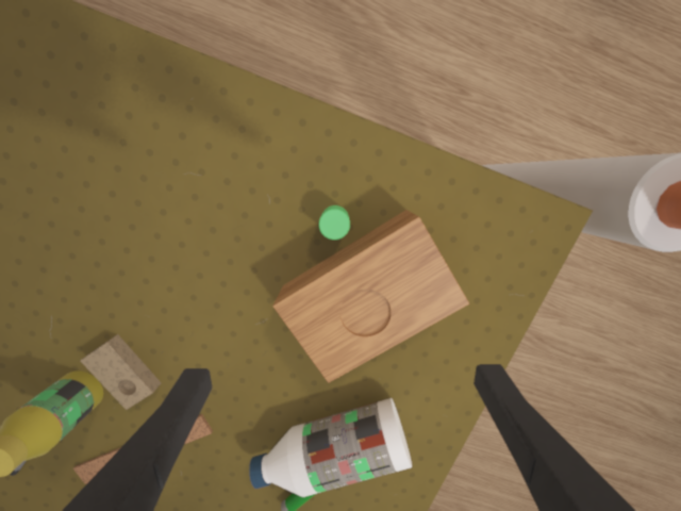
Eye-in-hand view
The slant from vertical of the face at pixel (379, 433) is 43 degrees.
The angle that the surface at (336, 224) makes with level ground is 0 degrees.
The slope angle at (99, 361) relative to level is 0 degrees.
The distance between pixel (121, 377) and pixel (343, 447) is 239 millimeters.
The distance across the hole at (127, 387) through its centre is 19 millimeters.
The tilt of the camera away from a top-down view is 14 degrees.
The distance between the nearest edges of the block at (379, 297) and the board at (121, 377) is 178 millimeters.
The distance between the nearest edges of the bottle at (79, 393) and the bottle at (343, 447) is 178 millimeters.
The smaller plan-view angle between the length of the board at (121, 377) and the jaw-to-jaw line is 57 degrees.
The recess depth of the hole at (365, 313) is 4 millimeters.
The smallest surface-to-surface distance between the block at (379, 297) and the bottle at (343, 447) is 59 millimeters.
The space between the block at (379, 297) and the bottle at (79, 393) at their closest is 235 millimeters.
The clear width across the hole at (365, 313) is 44 millimeters.
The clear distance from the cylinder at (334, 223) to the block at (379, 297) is 16 millimeters.
